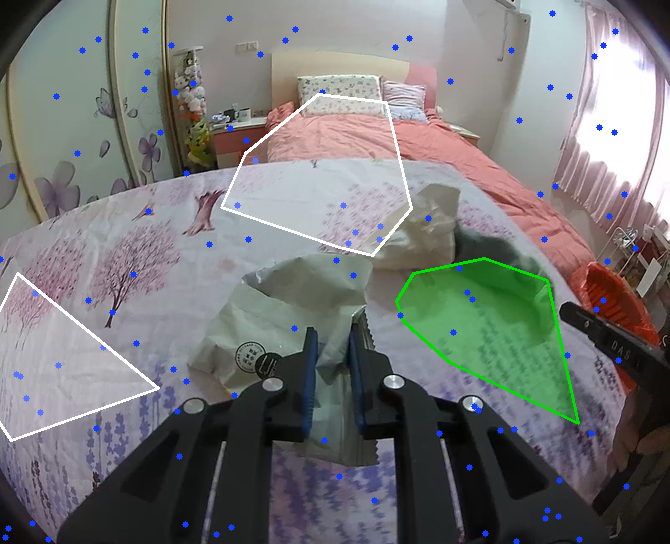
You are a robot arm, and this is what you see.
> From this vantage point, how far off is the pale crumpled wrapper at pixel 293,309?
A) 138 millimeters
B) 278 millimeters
A
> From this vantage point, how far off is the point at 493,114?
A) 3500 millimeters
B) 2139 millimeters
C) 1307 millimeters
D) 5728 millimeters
B
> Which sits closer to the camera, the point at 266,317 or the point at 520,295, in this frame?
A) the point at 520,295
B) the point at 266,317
B
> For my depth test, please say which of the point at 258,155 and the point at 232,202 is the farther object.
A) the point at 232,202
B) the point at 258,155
B
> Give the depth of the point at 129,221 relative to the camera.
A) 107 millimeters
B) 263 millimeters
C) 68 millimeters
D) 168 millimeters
B
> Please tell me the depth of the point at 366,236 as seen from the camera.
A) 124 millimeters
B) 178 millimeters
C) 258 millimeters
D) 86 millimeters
C
